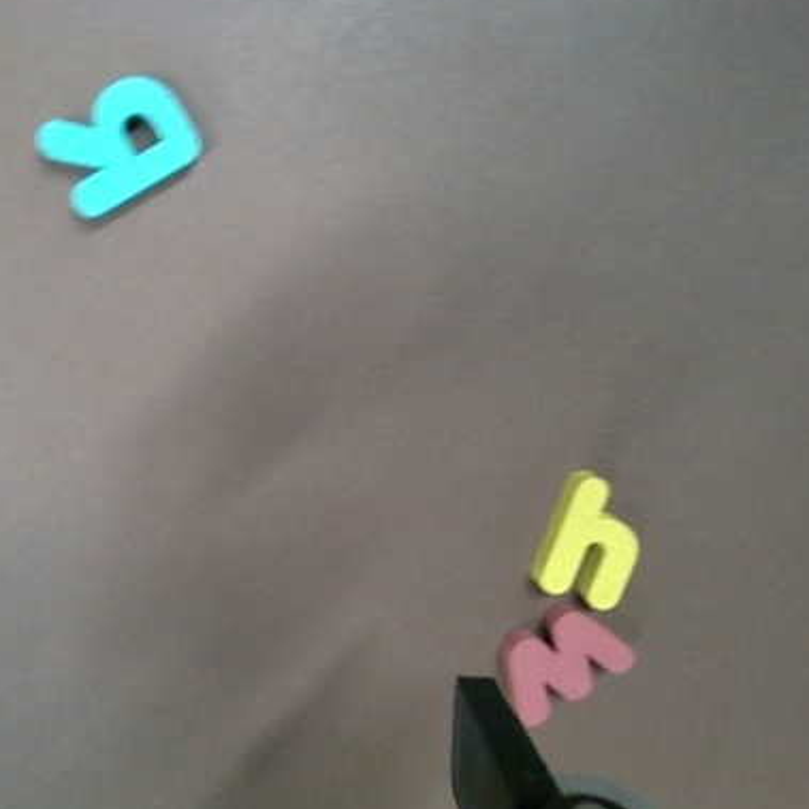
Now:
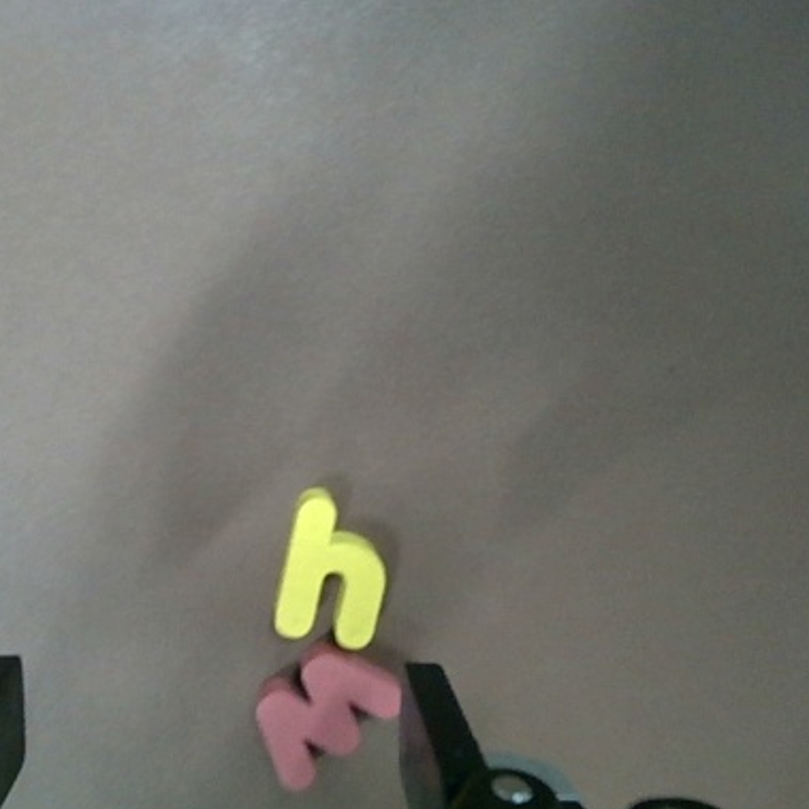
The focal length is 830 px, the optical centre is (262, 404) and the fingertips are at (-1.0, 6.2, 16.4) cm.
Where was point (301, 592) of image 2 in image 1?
[566, 556]
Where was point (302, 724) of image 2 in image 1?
[545, 669]
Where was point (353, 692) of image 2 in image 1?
[593, 647]
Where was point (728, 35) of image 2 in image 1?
out of view
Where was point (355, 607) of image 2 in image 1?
[609, 574]
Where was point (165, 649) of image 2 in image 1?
[441, 570]
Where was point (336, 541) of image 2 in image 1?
[603, 516]
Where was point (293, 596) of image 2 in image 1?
[559, 558]
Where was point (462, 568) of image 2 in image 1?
[708, 552]
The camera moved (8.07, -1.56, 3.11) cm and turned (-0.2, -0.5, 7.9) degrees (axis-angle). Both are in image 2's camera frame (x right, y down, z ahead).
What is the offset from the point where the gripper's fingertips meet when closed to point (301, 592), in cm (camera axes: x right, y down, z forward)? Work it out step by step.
In image 1: (566, 556)
Lens distortion: small
Corrected for the turn = (566, 556) rotated by (0.2, 0.5, -7.9) degrees = (592, 510)
Disparity in x = 592 − 301 = 291 px
Pixels from centre = 592 − 262 = 330 px
Depth = (focal length × move right − pixels from centre × move ahead) / disparity = (830 × 8.07 − 330 × 3.11) / 291 = (6698.1 − 1026.3) / 291 = 5671.8 / 291 = 19.5 cm
Right of the camera = (x − centre x) × depth / focal length = (301 − 262) × 19.5 / 830 = 0.9 cm
Down from the camera = (y − centre y) × depth / focal length = (592 − 404) × 19.5 / 830 = 4.4 cm
Offset = (right, down, depth) − fingertips = (0.9, 4.4, 19.5) − (-1.0, 6.2, 16.4) = (1.9, -1.8, 3.1) cm
Between the fingers? no
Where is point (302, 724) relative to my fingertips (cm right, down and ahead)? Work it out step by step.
In image 1: (545, 669)
Lens distortion: small
Corrected for the turn = (545, 669) rotated by (0.2, 0.5, -7.9) degrees = (586, 625)
Disparity in x = 586 − 302 = 284 px
Pixels from centre = 586 − 262 = 324 px
Depth = (focal length × move right − pixels from centre × move ahead) / disparity = (830 × 8.07 − 324 × 3.11) / 284 = (6698.1 − 1007.64) / 284 = 5690.46 / 284 = 20.0 cm
Right of the camera = (x − centre x) × depth / focal length = (302 − 262) × 20.0 / 830 = 1.0 cm
Down from the camera = (y − centre y) × depth / focal length = (724 − 404) × 20.0 / 830 = 7.7 cm
Offset = (right, down, depth) − fingertips = (1.0, 7.7, 20.0) − (-1.0, 6.2, 16.4) = (2.0, 1.5, 3.6) cm
Between the fingers? no
